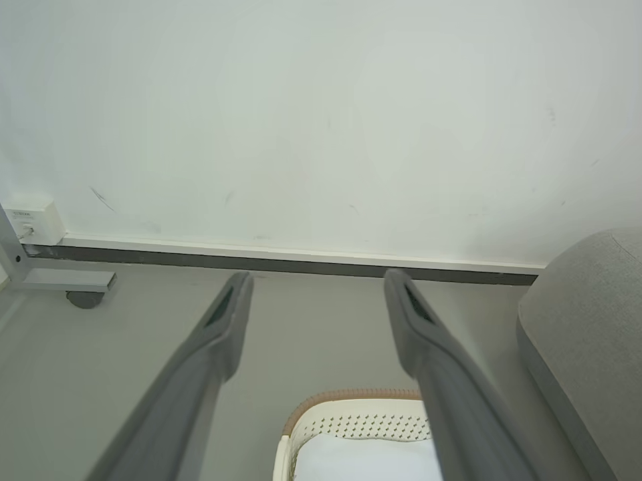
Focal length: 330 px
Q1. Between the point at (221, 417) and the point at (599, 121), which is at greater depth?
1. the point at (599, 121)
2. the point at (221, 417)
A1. 1.

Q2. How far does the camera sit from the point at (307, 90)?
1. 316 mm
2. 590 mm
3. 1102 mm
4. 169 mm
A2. 2.

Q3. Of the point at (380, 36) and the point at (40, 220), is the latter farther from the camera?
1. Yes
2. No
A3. 1.

